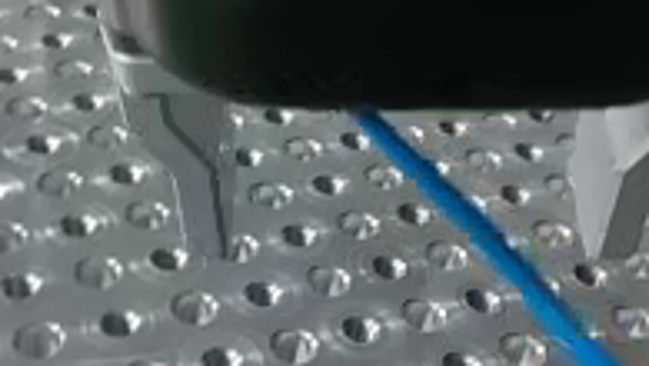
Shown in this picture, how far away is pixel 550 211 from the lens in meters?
0.231

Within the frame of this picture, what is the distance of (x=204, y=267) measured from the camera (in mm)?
197

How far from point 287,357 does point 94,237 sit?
1.84 inches

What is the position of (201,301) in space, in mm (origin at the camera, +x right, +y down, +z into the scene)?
(-23, 22, 190)

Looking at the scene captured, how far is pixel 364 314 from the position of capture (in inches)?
7.65

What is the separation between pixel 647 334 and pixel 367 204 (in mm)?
64

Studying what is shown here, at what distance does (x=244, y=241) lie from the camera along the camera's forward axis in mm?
207

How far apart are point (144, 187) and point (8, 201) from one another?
27 millimetres

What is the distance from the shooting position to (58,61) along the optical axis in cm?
24.8

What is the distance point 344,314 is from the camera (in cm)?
19.3

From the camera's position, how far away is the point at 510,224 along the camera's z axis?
22.5 centimetres

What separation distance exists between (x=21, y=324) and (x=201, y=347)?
0.103 feet

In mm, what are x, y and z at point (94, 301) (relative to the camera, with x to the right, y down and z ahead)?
(-42, 22, 185)

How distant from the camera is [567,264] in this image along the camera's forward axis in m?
0.217

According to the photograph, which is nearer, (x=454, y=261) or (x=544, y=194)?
(x=454, y=261)

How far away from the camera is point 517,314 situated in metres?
0.202

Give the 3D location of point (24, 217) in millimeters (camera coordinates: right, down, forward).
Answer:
(-59, 7, 200)

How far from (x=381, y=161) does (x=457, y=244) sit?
3.2 cm

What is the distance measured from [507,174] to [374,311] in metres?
0.062
